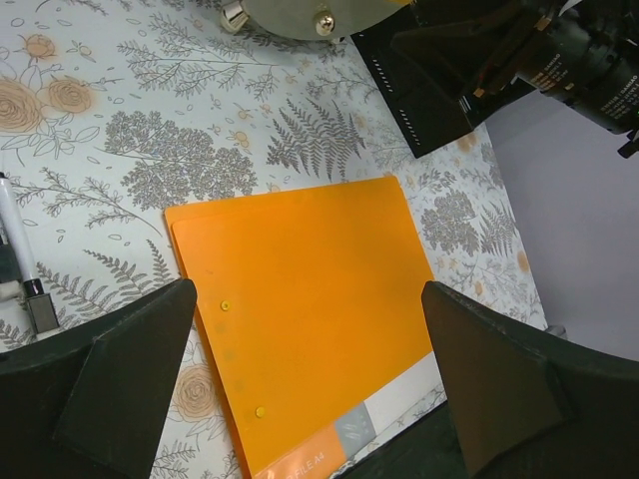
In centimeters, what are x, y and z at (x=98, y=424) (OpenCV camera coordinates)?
(-4.7, 4.0, 8.5)

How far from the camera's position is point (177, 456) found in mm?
271

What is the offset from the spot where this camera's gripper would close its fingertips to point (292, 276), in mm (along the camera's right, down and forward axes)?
(-17, 13, 211)

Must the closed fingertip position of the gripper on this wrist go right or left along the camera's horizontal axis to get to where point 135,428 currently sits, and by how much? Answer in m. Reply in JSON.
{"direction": "left", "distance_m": 0.045}

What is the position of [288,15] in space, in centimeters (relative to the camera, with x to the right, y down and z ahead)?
(-2.3, -22.6, 38.5)

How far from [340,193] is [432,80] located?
0.482ft

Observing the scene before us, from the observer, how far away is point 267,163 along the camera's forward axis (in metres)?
0.385

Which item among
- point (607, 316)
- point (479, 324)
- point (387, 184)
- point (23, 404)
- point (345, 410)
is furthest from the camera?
point (607, 316)

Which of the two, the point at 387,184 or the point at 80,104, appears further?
the point at 387,184

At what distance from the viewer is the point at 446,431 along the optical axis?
45.3cm

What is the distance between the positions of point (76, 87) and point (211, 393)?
0.252 meters

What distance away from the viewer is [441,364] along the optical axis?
0.130 m

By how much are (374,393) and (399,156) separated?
30.9cm

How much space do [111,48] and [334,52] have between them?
0.915 ft

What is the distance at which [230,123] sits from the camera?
0.368m

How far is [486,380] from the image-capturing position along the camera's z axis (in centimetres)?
9.7

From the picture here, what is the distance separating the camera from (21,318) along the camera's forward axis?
0.775 ft

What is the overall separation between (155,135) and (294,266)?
0.537ft

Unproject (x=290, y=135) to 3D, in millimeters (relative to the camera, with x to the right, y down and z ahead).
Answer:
(-23, -114, 413)

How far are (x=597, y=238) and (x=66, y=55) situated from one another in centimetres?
78.0

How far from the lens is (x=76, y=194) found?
27.2cm

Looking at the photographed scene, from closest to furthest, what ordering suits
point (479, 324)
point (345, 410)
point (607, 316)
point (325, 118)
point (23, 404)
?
point (23, 404), point (479, 324), point (345, 410), point (325, 118), point (607, 316)

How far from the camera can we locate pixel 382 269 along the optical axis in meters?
0.442

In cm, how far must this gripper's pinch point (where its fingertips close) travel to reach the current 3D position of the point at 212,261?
18.3

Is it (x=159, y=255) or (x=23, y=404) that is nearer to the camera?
(x=23, y=404)

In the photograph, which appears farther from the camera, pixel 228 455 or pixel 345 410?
pixel 345 410

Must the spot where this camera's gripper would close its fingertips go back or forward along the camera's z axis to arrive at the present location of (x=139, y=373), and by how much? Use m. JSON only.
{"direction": "back", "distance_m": 0.045}
